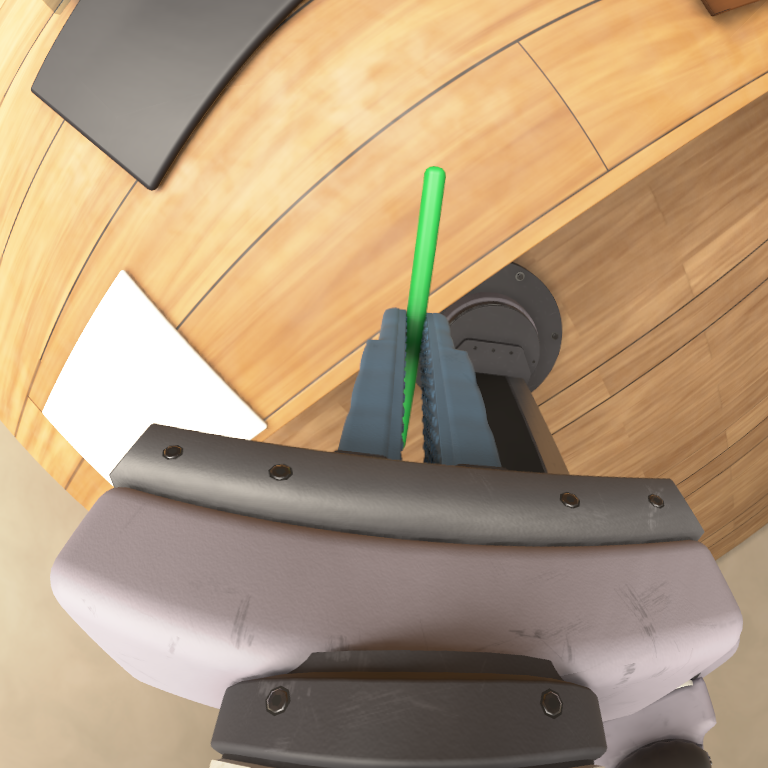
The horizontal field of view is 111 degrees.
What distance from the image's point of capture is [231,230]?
328 mm

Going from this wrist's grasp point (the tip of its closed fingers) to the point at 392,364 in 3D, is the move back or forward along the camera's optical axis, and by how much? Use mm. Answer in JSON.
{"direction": "back", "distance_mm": 65}

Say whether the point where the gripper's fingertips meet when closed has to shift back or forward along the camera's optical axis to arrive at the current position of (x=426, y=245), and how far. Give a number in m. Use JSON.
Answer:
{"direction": "back", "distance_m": 0.031}

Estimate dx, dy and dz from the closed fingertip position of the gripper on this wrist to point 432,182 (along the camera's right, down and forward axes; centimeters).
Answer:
(0.6, -6.3, -4.6)

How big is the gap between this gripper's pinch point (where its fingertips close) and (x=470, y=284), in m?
0.162

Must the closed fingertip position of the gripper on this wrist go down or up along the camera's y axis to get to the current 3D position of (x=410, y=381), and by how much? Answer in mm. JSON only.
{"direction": "down", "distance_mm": 26}

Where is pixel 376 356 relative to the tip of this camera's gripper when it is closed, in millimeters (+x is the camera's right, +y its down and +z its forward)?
(-18, 17, -60)

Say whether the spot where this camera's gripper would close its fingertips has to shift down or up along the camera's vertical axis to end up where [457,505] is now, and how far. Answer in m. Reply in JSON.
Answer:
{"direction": "down", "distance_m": 0.050}

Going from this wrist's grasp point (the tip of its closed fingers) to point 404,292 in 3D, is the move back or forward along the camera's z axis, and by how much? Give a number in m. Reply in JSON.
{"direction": "forward", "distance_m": 0.144}

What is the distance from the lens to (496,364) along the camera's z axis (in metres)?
1.019

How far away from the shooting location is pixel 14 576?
1.058 meters

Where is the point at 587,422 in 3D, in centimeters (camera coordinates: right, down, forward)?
(72.3, 13.7, 127.5)

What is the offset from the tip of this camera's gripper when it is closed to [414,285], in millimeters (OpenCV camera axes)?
(-1, -20, -21)

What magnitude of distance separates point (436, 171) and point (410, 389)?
0.113m

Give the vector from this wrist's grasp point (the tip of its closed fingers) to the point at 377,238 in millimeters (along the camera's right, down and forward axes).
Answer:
(-21, -99, 121)

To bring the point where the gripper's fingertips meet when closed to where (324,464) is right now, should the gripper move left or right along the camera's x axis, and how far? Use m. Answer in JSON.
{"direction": "left", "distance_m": 0.027}

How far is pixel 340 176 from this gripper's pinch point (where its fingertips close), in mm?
184

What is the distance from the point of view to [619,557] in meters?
0.059
